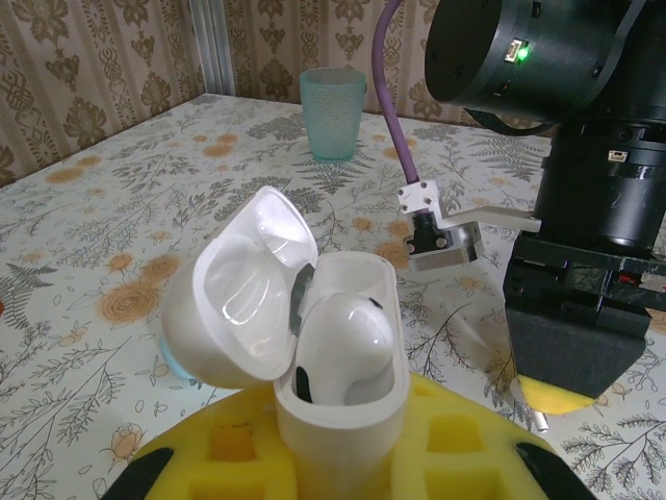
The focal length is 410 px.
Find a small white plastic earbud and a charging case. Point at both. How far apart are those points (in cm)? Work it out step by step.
Small white plastic earbud: at (346, 341), depth: about 6.8 cm
Charging case: at (236, 304), depth: about 6.5 cm
Difference across the image: about 1.9 cm
Depth difference = 6.8 - 6.5 = 0.3 cm
Total distance = sqrt(difference across the image^2 + depth difference^2) = sqrt(1.9^2 + 0.3^2) = 1.9 cm
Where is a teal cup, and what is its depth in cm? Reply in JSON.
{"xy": [331, 91], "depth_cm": 44.1}
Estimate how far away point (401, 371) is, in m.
0.065
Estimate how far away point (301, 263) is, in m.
0.088
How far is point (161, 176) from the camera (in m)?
0.479
